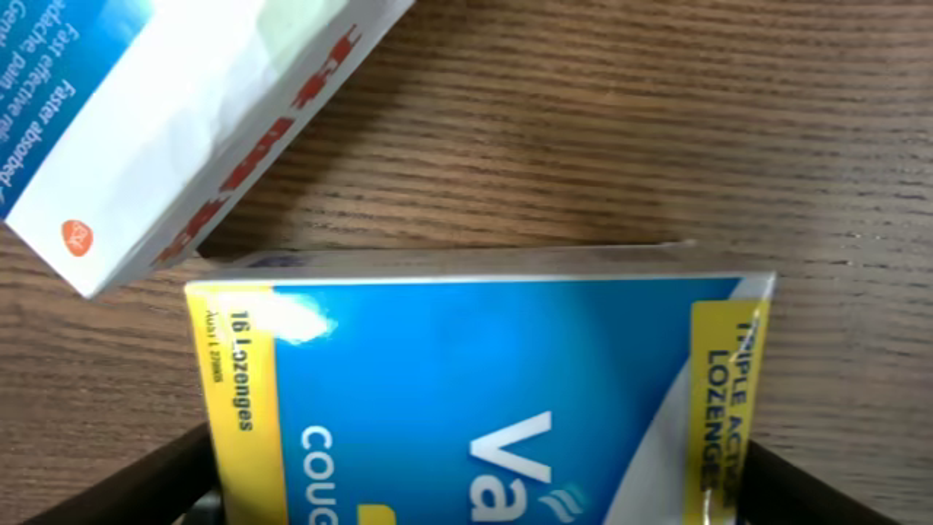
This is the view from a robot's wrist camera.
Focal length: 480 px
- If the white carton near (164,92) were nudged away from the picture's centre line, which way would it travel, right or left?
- Left
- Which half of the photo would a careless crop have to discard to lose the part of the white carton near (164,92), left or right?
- Left
